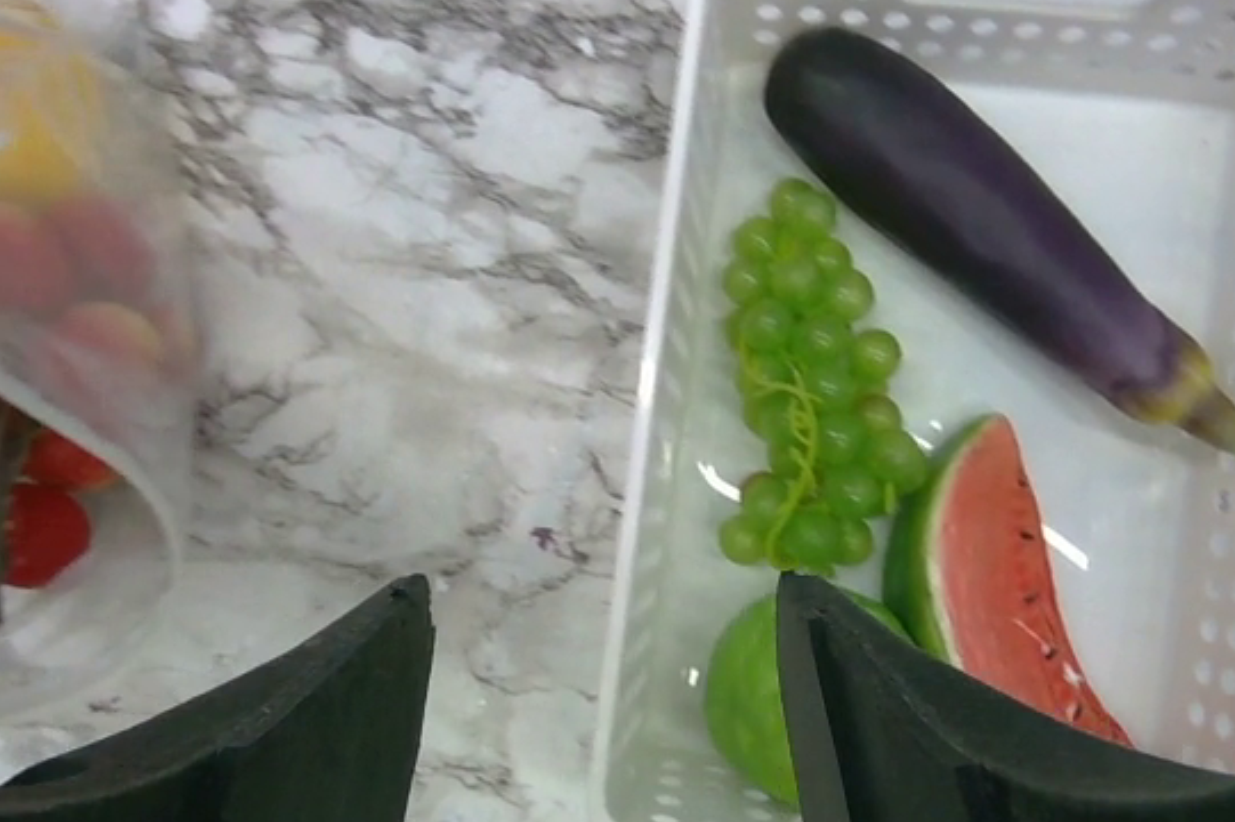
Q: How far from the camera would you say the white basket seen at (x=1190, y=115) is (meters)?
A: 0.331 m
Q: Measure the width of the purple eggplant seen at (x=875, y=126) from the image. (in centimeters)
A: 4.2 cm
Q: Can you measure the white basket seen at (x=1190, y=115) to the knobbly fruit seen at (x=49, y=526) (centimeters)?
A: 44.5 cm
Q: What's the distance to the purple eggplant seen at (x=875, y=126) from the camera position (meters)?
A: 0.297 m
